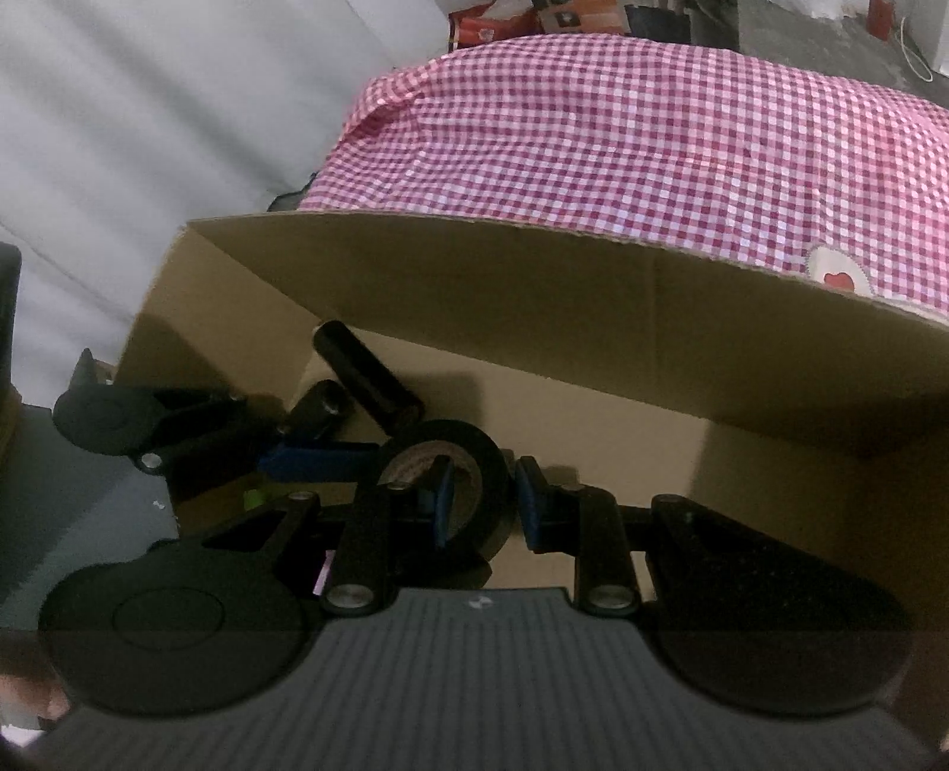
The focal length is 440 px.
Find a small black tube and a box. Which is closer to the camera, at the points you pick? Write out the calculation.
Small black tube: at (373, 386), depth ≈ 21.0 cm
Box: at (789, 402), depth ≈ 11.7 cm
Depths: 11.7 < 21.0
Answer: box
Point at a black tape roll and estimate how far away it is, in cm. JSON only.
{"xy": [479, 523], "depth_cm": 13.4}
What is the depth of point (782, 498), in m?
0.144
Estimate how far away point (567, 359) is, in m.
0.167
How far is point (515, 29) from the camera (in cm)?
88.6
